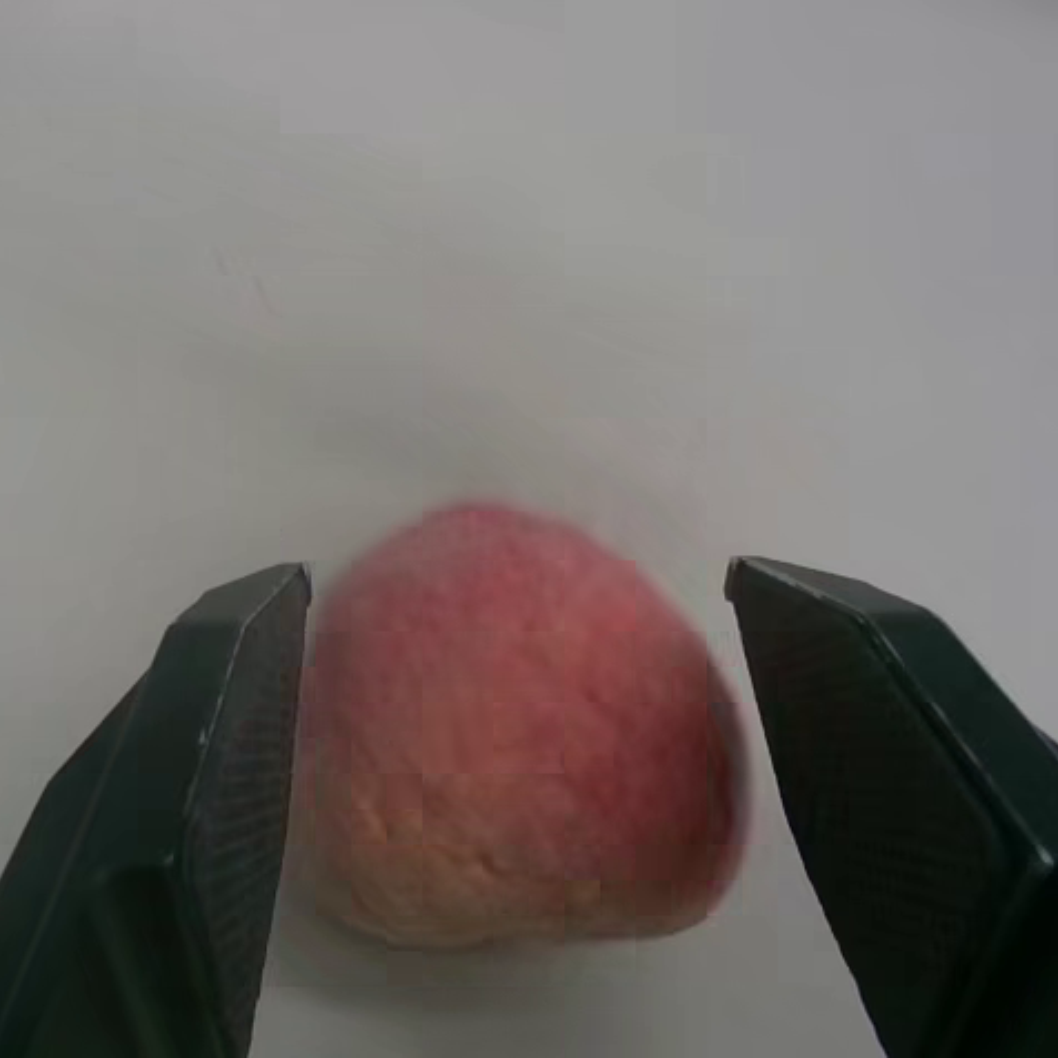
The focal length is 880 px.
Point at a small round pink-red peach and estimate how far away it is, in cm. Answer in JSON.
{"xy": [516, 725], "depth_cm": 8.5}
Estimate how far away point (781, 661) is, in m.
0.085
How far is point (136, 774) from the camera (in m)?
0.062
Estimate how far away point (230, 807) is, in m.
0.066
